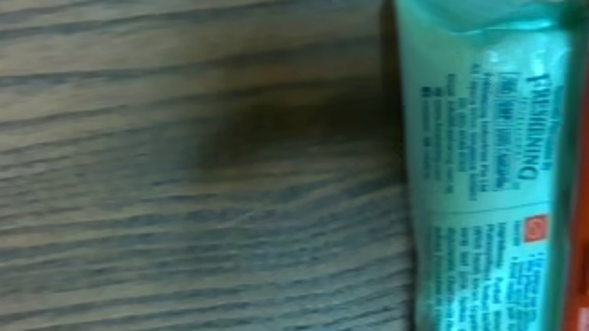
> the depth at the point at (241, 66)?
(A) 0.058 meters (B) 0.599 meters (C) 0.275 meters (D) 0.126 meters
D
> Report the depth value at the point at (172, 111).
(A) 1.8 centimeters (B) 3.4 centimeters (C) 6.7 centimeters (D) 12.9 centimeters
D
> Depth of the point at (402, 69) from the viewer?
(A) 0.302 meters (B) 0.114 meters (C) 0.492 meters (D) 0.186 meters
B
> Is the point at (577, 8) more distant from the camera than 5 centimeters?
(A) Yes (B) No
A
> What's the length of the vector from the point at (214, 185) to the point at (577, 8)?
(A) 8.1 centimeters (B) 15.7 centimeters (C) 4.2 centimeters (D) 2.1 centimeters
A
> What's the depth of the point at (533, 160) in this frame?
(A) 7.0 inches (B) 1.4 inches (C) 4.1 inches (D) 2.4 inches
C
